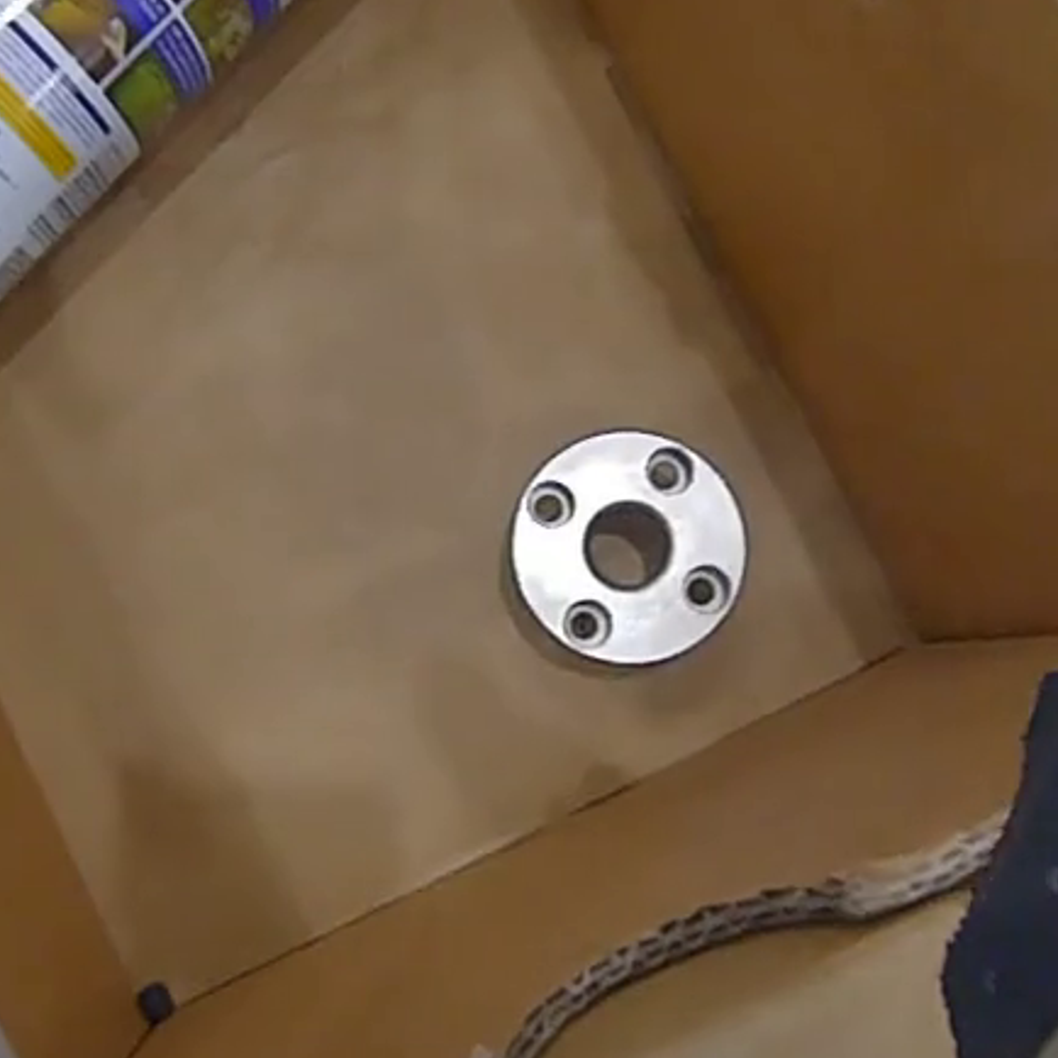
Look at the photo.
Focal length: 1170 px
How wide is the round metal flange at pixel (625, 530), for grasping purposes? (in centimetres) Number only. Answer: 5.7
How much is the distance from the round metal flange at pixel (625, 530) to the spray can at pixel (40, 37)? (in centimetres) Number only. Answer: 17.3
